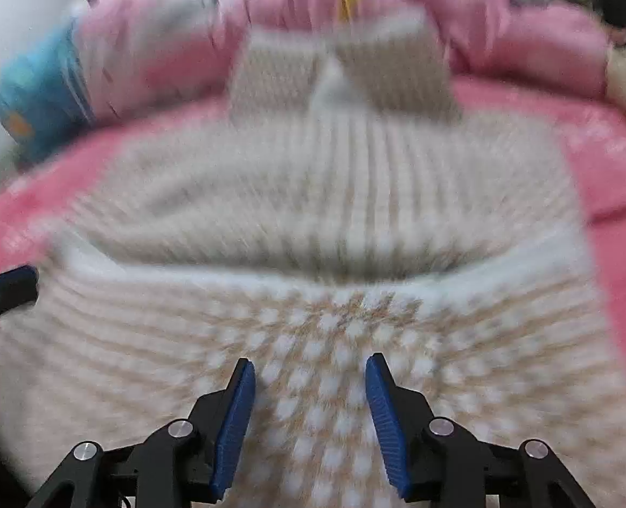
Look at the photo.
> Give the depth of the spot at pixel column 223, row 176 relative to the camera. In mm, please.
209
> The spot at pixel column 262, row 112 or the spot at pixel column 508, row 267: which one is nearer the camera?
spot at pixel column 508, row 267
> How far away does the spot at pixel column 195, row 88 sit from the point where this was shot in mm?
514
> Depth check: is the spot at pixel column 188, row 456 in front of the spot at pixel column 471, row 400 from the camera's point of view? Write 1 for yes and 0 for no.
1
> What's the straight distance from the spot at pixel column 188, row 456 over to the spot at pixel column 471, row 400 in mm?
106
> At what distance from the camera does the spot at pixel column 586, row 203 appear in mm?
187
